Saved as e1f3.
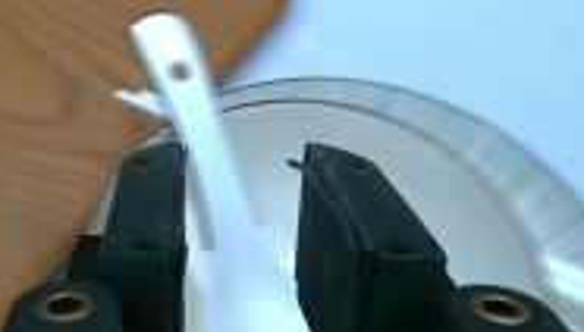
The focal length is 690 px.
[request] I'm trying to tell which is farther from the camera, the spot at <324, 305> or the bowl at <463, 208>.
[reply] bowl at <463, 208>
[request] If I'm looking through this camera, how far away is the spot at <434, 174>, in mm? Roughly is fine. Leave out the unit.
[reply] 207
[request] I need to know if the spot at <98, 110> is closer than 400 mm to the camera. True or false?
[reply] True
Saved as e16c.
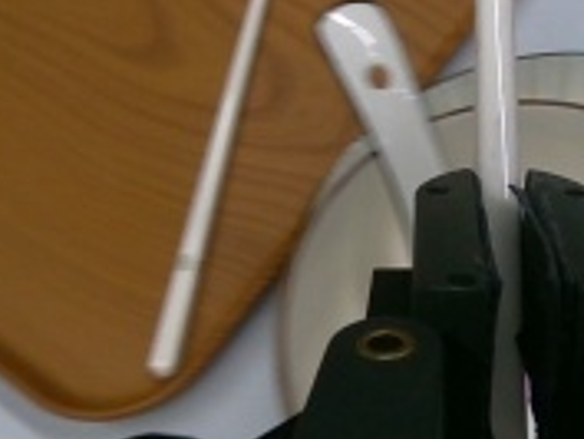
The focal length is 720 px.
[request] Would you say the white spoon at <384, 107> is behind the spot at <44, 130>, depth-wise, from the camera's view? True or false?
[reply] False
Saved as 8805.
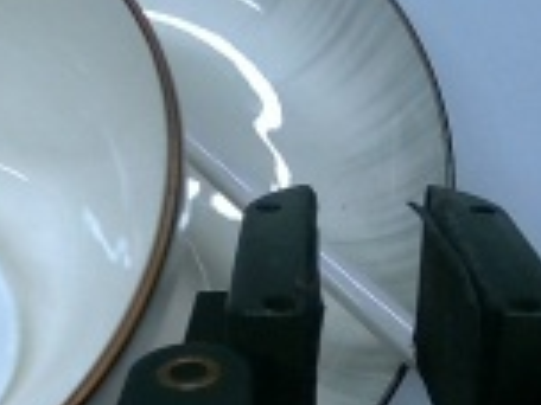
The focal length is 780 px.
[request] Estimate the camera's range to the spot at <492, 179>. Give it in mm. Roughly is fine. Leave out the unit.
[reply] 196
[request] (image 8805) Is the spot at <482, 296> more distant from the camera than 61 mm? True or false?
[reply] True
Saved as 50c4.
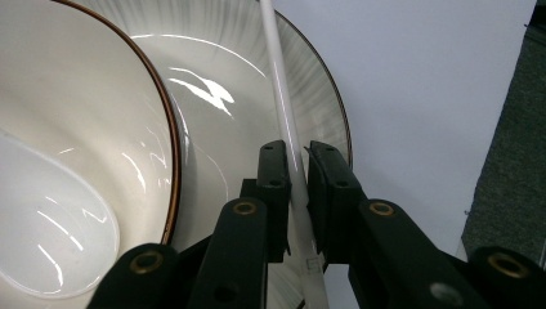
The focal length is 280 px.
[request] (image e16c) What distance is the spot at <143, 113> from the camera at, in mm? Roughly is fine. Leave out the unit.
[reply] 276
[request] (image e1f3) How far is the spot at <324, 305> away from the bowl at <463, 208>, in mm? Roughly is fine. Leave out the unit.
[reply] 122
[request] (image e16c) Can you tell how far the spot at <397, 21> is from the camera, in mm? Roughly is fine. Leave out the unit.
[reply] 277
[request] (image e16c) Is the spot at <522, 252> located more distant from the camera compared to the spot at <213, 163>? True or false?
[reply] False
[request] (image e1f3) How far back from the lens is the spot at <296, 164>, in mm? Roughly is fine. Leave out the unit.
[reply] 212
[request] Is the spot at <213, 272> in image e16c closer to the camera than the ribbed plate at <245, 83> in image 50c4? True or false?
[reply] False
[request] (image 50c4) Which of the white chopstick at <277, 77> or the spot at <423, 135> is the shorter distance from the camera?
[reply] white chopstick at <277, 77>
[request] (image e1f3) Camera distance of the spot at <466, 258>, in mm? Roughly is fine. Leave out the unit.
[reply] 205
